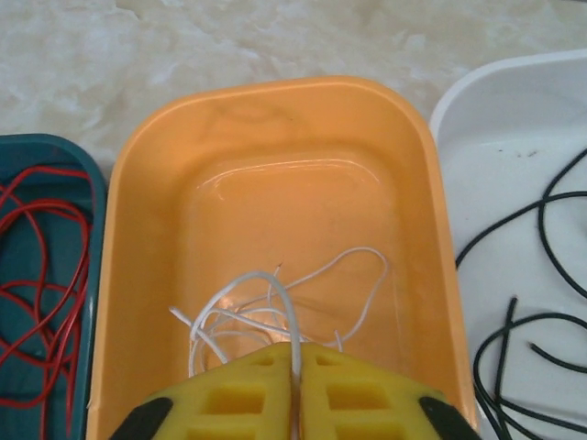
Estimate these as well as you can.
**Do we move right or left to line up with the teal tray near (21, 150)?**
left

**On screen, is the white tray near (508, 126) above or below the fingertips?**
above

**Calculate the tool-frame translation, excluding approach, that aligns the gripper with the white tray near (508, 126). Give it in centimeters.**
right 13.1cm, up 3.1cm

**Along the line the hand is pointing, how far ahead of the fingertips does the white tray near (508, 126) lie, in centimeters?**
15.3cm

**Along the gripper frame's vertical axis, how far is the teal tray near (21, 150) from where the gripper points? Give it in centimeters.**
up 2.1cm

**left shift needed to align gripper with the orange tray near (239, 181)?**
yes

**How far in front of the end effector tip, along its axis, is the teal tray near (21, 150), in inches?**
5.3in

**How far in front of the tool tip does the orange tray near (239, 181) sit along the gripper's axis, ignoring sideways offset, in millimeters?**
162mm

